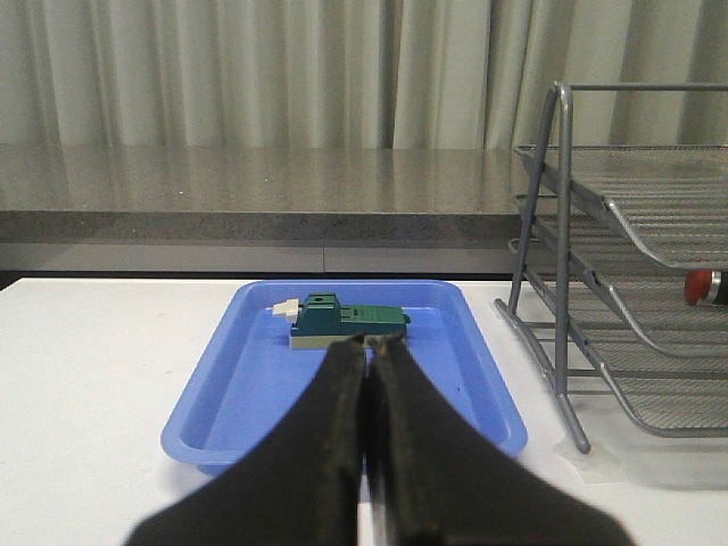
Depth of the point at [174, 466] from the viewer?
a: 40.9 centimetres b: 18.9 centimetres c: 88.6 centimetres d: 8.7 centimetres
a
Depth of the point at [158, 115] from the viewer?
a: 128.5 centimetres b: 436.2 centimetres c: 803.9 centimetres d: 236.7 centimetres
a
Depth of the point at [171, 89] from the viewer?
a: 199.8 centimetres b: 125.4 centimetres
b
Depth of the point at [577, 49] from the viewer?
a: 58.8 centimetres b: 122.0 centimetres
b
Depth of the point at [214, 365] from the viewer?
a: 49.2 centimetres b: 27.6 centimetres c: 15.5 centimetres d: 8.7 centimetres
a
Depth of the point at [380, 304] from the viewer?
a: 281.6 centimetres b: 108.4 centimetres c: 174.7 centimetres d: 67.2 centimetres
d
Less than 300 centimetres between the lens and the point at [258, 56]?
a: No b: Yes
b
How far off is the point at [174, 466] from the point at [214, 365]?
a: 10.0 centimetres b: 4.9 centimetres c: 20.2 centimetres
a
